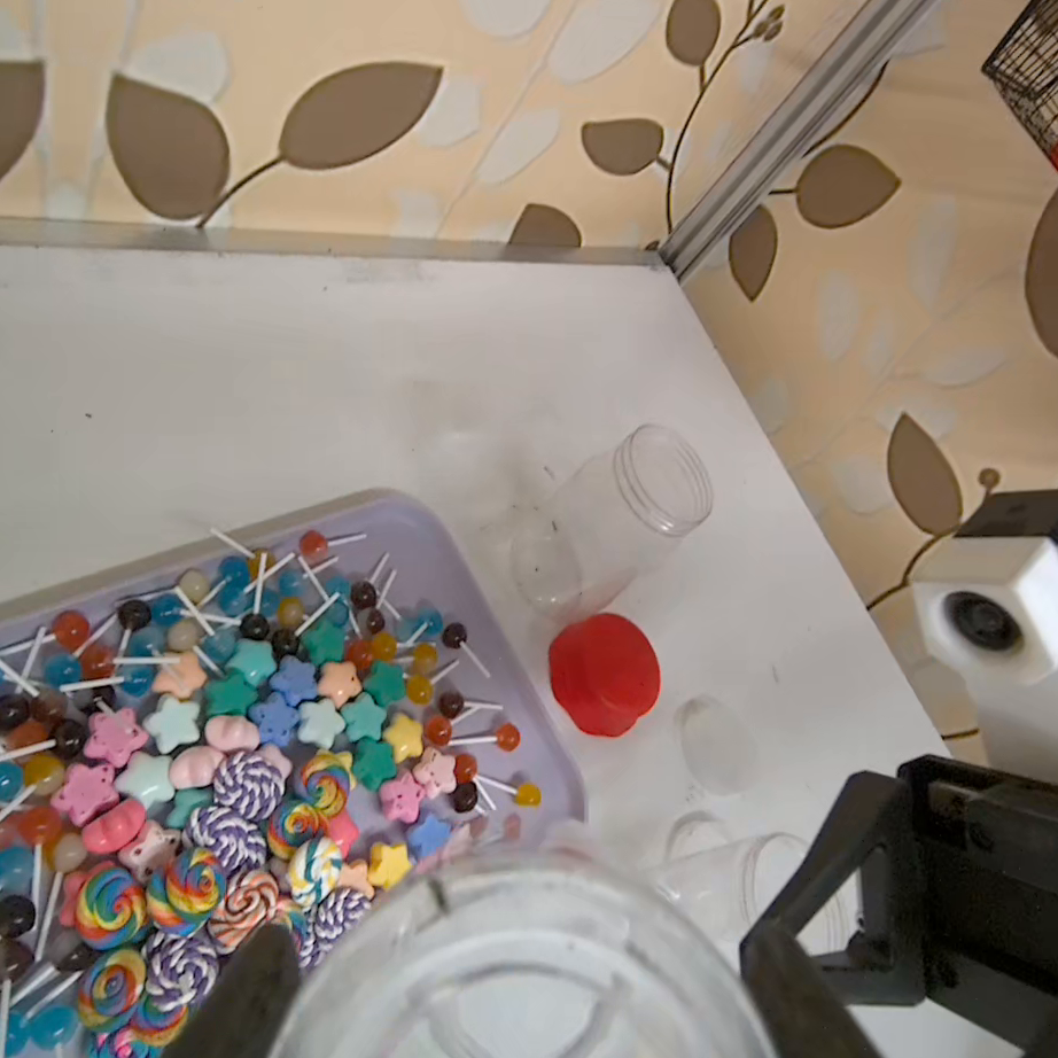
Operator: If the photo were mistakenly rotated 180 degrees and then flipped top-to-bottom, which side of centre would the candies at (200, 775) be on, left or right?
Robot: Right
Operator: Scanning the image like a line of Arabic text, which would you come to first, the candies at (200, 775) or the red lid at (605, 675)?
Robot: The red lid
